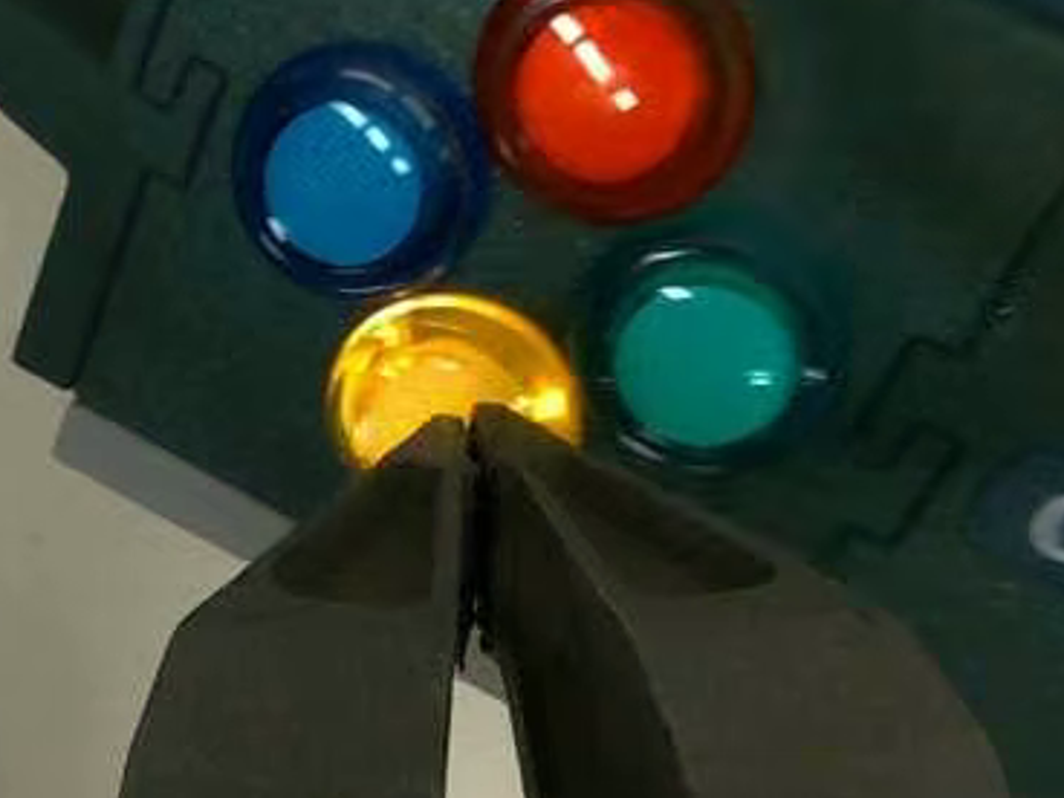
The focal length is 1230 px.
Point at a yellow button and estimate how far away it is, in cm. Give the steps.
Position in the image: (452, 371)
Edges: (325, 387), (567, 360)
Size in pixels = √((567 - 325)² + (387 - 360)²) = 244 px
Actual size ≈ 3.2 cm
Distance = focal length · actual size / size in pixels = 1230 · 3.2 / 244 = 16.1 cm
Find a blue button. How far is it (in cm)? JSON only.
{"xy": [359, 169], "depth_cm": 14.8}
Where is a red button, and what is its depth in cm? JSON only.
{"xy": [611, 82], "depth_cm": 13.8}
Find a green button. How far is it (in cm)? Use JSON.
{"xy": [706, 351], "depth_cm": 14.2}
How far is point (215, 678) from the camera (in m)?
0.08
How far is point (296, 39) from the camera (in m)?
0.15
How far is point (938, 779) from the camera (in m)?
0.07
